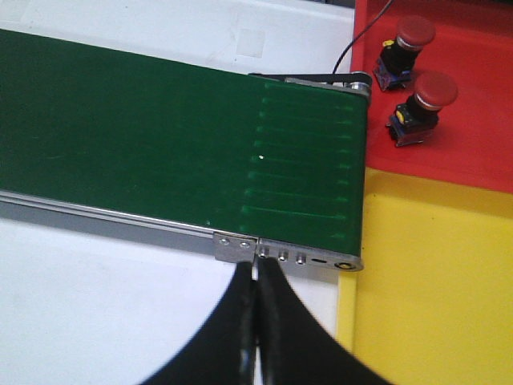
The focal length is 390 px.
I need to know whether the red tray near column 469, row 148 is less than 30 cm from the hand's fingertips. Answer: no
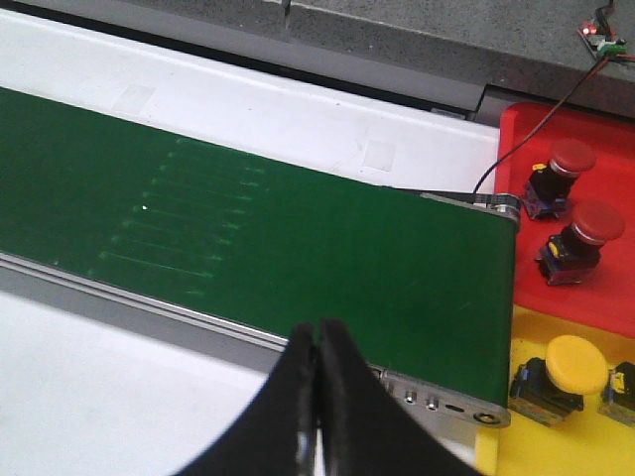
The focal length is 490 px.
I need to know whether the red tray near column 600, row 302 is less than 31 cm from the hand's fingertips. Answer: no
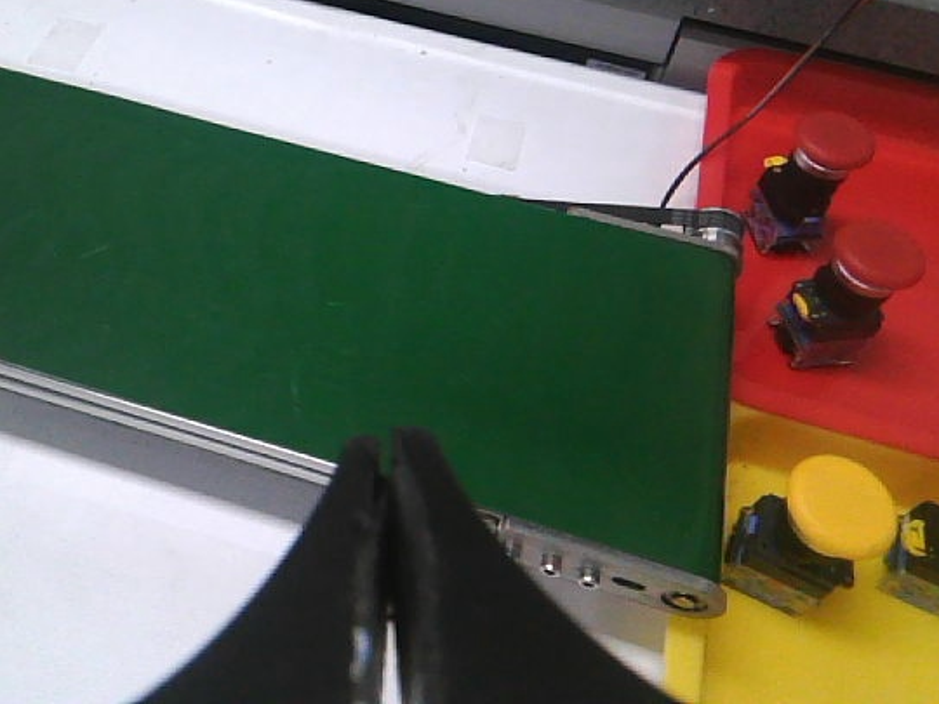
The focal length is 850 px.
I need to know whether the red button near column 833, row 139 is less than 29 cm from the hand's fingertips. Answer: no
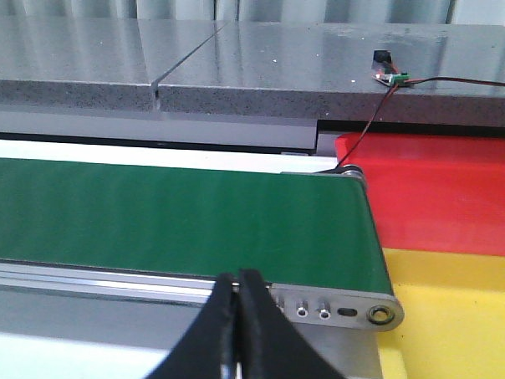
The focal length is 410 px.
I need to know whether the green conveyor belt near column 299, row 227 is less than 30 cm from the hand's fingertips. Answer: yes
